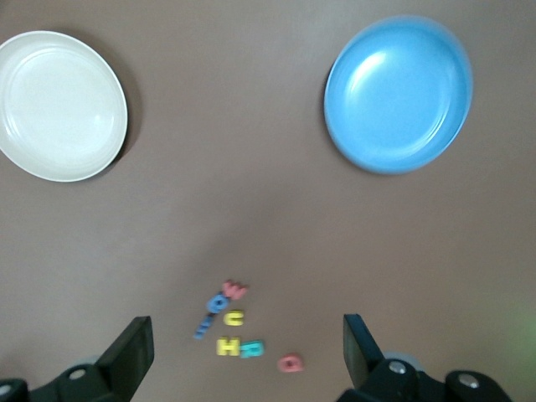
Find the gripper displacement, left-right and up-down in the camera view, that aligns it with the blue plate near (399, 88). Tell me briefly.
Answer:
194 millimeters to the right and 185 millimeters up, roughly.
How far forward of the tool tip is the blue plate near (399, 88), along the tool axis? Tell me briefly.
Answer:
308 millimeters in the pointing direction.
